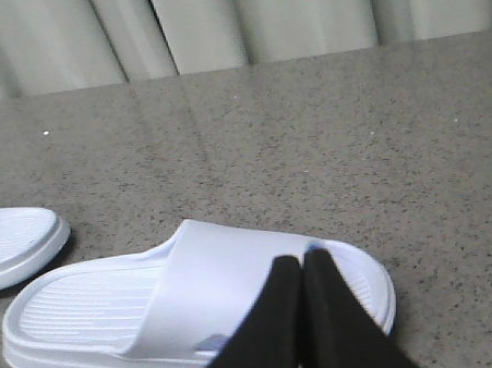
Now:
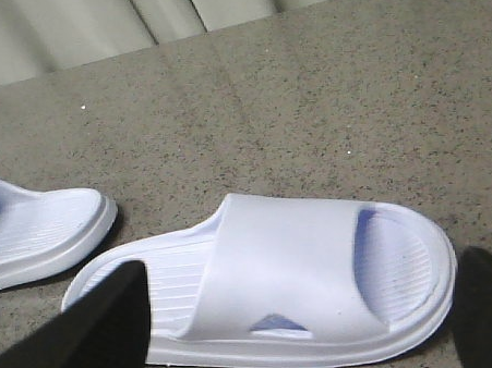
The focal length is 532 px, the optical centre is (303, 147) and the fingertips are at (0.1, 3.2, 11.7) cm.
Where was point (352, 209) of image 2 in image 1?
[302, 243]
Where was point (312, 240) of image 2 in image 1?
[261, 267]
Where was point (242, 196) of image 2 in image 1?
[197, 223]
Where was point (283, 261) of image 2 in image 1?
[231, 285]
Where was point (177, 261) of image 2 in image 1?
[125, 284]
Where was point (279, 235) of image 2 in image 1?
[230, 261]
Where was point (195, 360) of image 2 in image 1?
out of view
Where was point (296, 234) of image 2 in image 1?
[246, 261]
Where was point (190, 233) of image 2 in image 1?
[141, 257]
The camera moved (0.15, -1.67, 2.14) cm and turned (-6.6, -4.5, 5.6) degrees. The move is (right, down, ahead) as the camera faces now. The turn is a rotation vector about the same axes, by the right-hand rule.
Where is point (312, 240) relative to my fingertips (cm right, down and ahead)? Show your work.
Same point in image 1: (261, 267)
Lens distortion: small
With the camera's turn undone = (261, 267) rotated by (6.6, 4.5, -5.6) degrees = (312, 205)
Parallax in y = 205 − 240 = -35 px
Pixels from centre = 205 − 147 = 58 px
Depth = (focal length × move down − pixels from centre × move ahead) / parallax = (532 × (-1.67) − 58 × 2.14) / (-35) = (-888.44 − 124.12) / (-35) = -1012.56 / (-35) = 28.9 cm
Right of the camera = (x − centre x) × depth / focal length = (312 − 303) × 28.9 / 532 = 0.5 cm
Down from the camera = (y − centre y) × depth / focal length = (240 − 147) × 28.9 / 532 = 5.1 cm
Offset = (right, down, depth) − fingertips = (0.5, 5.1, 28.9) − (0.1, 3.2, 11.7) = (0.4, 1.9, 17.2) cm
Would closing now pinch that exact spot? no
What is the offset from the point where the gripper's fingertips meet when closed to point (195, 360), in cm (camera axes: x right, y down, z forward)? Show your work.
Same point in image 1: out of view, so can't triangulate
Depth ≈ 29.4 cm
Right of the camera = (x − centre x) × depth / focal length = (195 − 303) × 29.4 / 532 = -6.0 cm
Down from the camera = (y − centre y) × depth / focal length = (360 − 147) × 29.4 / 532 = 11.8 cm
Offset = (right, down, depth) − fingertips = (-6.0, 11.8, 29.4) − (0.1, 3.2, 11.7) = (-6.1, 8.6, 17.7) cm
Would closing now pinch that exact spot? no
